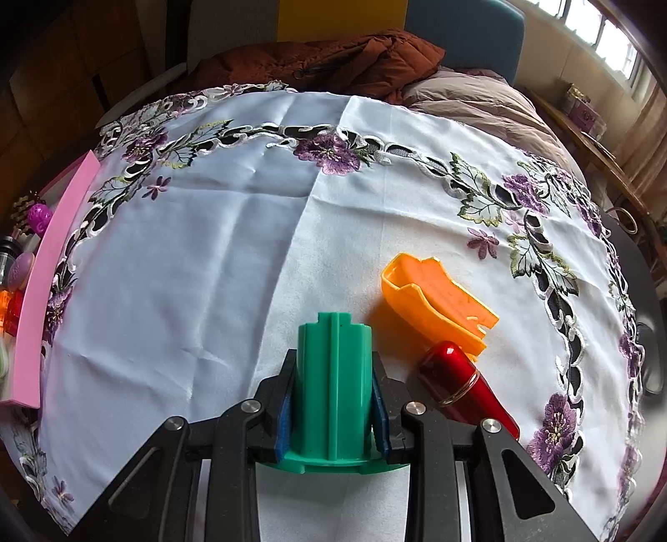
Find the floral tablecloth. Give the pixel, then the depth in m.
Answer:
(209,250), 0.147 m

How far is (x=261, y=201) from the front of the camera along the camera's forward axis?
0.547 feet

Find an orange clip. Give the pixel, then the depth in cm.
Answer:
[434,300], 11.7 cm

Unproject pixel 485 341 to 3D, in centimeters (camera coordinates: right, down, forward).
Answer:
(9.3, 3.0, 13.4)

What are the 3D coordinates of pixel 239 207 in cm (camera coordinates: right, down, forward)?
(-6.5, -5.9, 16.4)

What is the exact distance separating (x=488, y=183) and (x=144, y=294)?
0.978ft

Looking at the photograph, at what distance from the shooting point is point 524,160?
234 millimetres

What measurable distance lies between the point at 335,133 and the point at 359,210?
101 mm

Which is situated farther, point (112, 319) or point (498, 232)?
point (498, 232)

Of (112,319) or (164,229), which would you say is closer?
(112,319)

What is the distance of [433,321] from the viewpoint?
4.56 inches

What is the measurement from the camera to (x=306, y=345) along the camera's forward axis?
3.52 inches

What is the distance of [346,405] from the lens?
0.082 metres

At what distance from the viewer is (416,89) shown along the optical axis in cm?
37.2

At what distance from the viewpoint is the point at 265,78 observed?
0.371m

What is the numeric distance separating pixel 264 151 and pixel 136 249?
0.132 m

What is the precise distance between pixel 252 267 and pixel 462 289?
0.117 metres

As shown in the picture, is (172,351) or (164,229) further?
(164,229)

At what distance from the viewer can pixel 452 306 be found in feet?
0.380

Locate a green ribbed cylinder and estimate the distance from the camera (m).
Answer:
(334, 375), 0.084 m
